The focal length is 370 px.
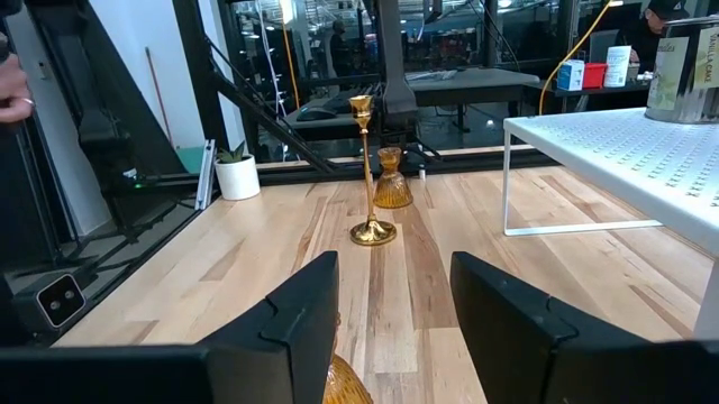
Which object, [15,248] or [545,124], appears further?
[15,248]

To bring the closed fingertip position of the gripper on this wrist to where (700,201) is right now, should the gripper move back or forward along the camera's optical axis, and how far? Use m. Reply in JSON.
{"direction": "forward", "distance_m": 0.086}

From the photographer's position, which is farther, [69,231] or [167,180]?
[69,231]

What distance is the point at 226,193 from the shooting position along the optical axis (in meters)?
0.72

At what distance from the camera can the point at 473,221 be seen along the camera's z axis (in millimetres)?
547

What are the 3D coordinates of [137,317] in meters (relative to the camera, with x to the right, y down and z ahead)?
(-0.253, 0.125, 0.398)

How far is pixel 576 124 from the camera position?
386 mm

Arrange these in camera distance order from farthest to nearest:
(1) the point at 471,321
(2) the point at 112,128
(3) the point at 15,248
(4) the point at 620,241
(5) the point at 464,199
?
(3) the point at 15,248
(2) the point at 112,128
(5) the point at 464,199
(4) the point at 620,241
(1) the point at 471,321

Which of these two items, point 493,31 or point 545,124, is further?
point 493,31

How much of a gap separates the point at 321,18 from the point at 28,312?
3.21 m

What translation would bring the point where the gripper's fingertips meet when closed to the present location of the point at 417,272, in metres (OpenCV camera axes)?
(0.047, 0.064, 0.326)

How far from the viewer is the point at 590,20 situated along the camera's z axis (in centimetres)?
268.7

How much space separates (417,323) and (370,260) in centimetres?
13.1

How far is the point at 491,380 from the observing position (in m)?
0.08

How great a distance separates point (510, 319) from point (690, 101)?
0.40 metres

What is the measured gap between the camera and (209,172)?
724 millimetres

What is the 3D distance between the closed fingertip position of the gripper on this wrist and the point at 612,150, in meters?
0.27

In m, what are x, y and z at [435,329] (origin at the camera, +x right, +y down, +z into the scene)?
(0.063, 0.119, 0.343)

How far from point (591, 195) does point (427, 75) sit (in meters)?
0.82

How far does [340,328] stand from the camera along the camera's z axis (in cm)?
35.7

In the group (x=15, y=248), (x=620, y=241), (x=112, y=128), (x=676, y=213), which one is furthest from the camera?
(x=15, y=248)

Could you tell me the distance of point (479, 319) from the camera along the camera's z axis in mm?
86

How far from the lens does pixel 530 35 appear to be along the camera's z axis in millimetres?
2985

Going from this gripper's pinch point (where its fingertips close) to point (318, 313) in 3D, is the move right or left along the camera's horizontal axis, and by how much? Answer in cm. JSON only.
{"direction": "left", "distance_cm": 2.1}

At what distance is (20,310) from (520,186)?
0.70 metres

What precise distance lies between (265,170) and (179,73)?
10.983 ft

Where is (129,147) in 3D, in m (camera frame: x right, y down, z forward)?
(-0.526, -0.122, 0.800)
